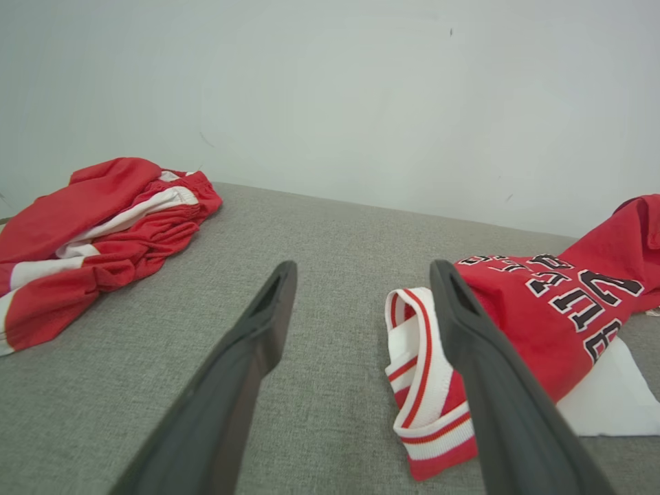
What's the z-distance of the spot at (564,286) from the camera?
A: 44.9 centimetres B: 87.2 centimetres C: 11.9 centimetres D: 23.1 centimetres
-> D
depth from camera for the spot at (31,26)
A: 25.5 centimetres B: 52.5 centimetres C: 36.6 centimetres
-> B
Can you tell me which is farther away, the spot at (166,113) or the spot at (426,465)?
A: the spot at (426,465) B: the spot at (166,113)
-> B
Need to know if the spot at (509,277) is further from the camera than the spot at (579,155).
A: No B: Yes
-> A
